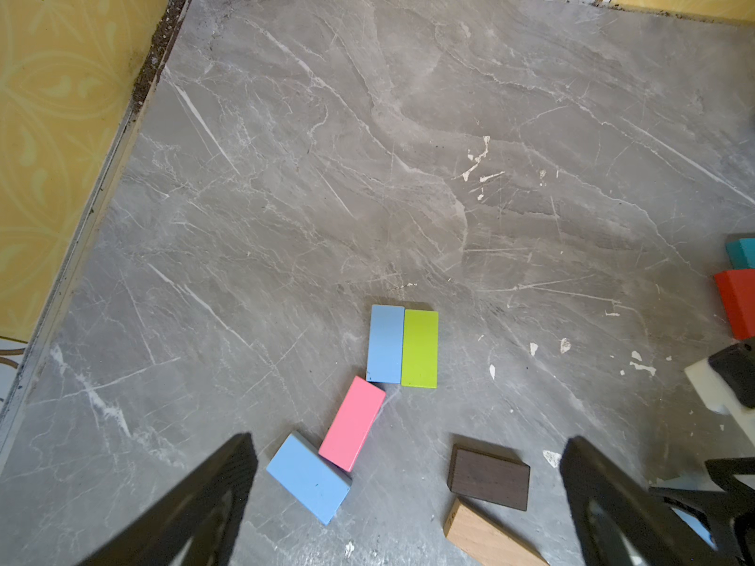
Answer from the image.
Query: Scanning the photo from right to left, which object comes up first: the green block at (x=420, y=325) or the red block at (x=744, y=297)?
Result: the red block
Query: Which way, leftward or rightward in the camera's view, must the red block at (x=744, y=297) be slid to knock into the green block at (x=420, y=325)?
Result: leftward
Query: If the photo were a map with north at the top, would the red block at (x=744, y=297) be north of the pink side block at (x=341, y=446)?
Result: yes
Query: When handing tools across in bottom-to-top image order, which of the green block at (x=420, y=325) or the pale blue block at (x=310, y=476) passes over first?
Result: the pale blue block
